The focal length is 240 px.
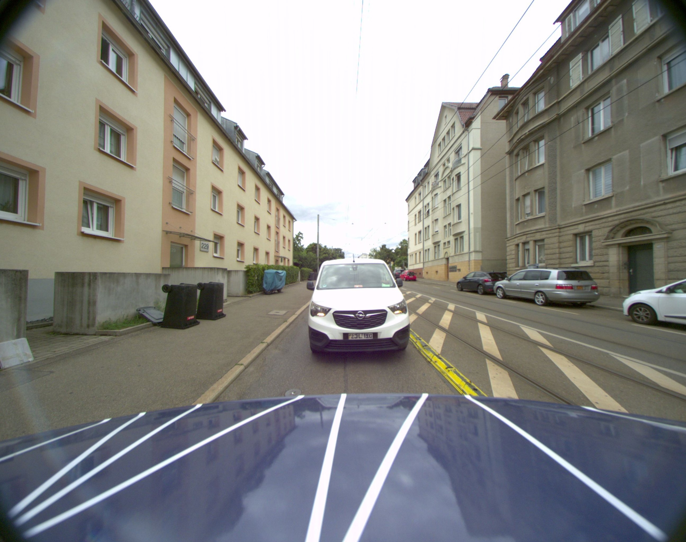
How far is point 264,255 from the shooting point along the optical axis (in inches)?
861

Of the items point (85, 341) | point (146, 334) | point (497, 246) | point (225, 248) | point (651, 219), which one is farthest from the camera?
point (497, 246)

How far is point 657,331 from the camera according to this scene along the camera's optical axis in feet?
21.2

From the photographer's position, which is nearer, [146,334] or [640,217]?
[146,334]

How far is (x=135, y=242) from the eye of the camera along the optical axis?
8431 millimetres

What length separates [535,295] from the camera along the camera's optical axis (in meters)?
10.4

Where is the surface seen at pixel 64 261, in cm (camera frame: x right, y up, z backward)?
(-734, 31, -633)

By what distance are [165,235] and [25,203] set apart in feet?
13.8

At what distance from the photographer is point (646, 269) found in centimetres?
1026

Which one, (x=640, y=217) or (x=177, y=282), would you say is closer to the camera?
(x=177, y=282)

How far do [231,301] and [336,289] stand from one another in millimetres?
6676

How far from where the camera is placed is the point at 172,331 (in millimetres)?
5486

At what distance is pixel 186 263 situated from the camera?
1118cm

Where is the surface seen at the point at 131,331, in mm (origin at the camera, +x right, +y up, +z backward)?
(-4761, -1287, -5378)

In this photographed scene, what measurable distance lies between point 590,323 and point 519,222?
12.2 m

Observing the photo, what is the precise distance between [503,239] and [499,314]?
1710cm

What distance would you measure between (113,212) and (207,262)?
5.29 metres

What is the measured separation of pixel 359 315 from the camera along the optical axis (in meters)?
3.74

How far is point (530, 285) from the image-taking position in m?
10.6

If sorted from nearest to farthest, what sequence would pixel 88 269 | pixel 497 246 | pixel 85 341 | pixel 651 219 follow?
pixel 85 341 → pixel 88 269 → pixel 651 219 → pixel 497 246

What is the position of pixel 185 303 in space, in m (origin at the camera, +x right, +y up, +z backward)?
(-3.70, -0.69, -5.61)

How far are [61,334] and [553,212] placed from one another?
68.5 feet

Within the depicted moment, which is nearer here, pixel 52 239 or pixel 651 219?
pixel 52 239
